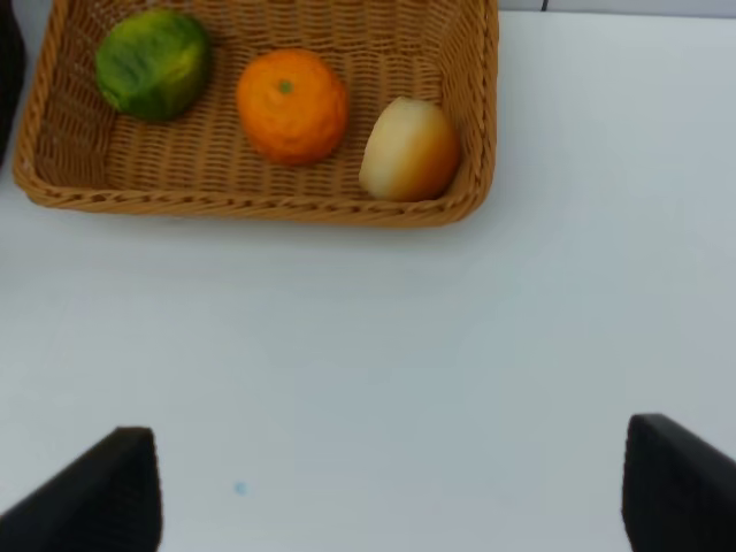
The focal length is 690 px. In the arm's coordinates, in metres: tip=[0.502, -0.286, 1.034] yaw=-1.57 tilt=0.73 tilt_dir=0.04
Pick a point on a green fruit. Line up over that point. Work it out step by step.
Green fruit: at (154, 63)
Where the gripper would land: (396, 504)
Error right in the image ≈ -0.149 m
Error up in the image ≈ 0.271 m
Image right, in the arm's axes = (cos(yaw), sin(yaw)) = (cos(-1.57), sin(-1.57)) = (0.001, -1.000)
Image up, in the arm's axes = (-sin(yaw), cos(yaw)) = (1.000, 0.001)
Move = error right · image right + error up · image up = -0.149 · (0.001, -1.000) + 0.271 · (1.000, 0.001) = (0.271, 0.149) m
Target = tip + move = (0.502, -0.286) + (0.271, 0.149) = (0.773, -0.137) m
Length of the move = √(0.271² + 0.149²) = 0.309 m
Already lined up (within 0.02 m)? 0.309 ≥ 0.02, so no
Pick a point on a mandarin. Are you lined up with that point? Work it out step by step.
Mandarin: at (292, 106)
Where the gripper would land: (396, 504)
Error right in the image ≈ -0.059 m
Error up in the image ≈ 0.238 m
Image right, in the arm's axes = (cos(yaw), sin(yaw)) = (cos(-1.57), sin(-1.57)) = (0.001, -1.000)
Image up, in the arm's axes = (-sin(yaw), cos(yaw)) = (1.000, 0.001)
Move = error right · image right + error up · image up = -0.059 · (0.001, -1.000) + 0.238 · (1.000, 0.001) = (0.238, 0.059) m
Target = tip + move = (0.502, -0.286) + (0.238, 0.059) = (0.740, -0.227) m
Length of the move = √(0.238² + 0.059²) = 0.245 m
Lined up (within 0.02 m)? 0.245 ≥ 0.02, so no
